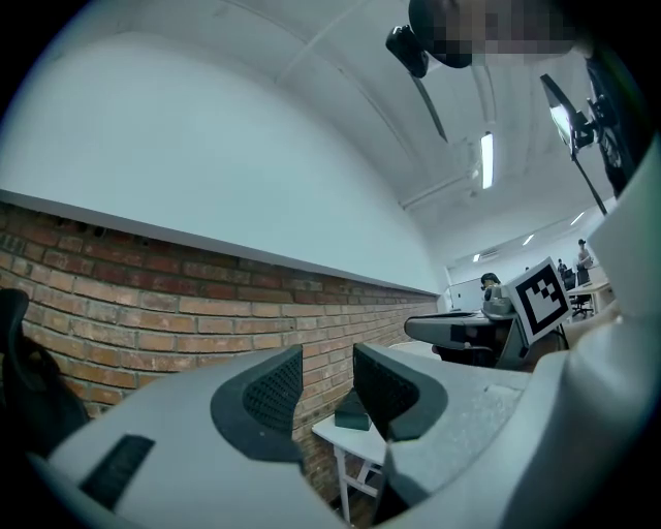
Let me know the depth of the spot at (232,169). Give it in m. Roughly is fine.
Roughly 0.45 meters.
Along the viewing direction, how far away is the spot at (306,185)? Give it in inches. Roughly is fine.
That's 28 inches.
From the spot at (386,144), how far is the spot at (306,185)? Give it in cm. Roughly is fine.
Around 186 centimeters.
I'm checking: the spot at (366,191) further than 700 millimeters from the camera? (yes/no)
Yes.
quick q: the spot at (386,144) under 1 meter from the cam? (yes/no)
No.
